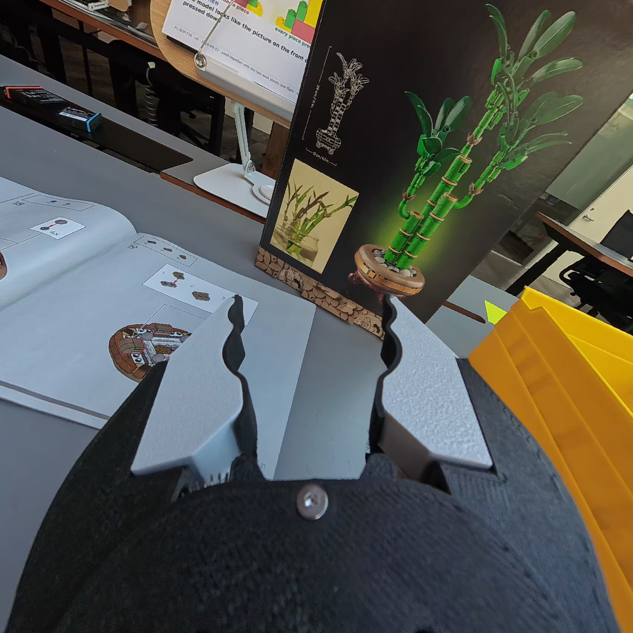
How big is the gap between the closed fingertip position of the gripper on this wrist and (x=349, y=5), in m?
0.187

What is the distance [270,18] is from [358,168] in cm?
22.1

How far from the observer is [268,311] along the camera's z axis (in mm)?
258

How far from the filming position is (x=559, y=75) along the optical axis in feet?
0.503

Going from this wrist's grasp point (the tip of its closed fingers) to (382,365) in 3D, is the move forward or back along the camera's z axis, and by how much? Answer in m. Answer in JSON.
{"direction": "forward", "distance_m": 0.111}

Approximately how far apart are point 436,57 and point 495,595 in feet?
0.806

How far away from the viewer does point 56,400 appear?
0.482 ft

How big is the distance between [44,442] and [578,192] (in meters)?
5.173

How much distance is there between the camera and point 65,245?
207 millimetres

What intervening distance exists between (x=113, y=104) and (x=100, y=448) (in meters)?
3.639

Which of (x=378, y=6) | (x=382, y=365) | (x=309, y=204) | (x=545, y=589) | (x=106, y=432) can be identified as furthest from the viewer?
(x=382, y=365)

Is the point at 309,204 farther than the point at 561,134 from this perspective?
Yes

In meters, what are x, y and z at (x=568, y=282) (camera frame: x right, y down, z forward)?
(2.219, -0.300, 2.336)

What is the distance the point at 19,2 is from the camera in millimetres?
1320

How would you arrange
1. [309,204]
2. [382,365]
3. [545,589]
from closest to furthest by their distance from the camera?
[545,589], [309,204], [382,365]

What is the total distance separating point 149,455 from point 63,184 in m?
0.356

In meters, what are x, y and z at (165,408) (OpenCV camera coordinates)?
(-0.041, 0.025, 0.073)

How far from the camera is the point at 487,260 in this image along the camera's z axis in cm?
358.8

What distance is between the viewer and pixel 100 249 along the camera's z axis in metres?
0.230

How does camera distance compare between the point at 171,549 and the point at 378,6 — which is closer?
the point at 171,549

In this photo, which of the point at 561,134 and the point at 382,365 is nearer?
the point at 561,134

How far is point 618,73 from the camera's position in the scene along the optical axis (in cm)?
14.6

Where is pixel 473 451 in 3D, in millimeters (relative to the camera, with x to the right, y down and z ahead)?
(37, 32, 62)

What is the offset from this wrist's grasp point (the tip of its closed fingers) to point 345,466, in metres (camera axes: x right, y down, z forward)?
(0.021, 0.115, 0.027)

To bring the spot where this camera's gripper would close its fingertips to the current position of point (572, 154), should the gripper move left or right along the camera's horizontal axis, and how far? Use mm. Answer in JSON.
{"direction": "right", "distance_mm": 164}

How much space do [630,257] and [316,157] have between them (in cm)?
337.2

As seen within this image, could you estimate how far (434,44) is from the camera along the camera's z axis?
0.164m
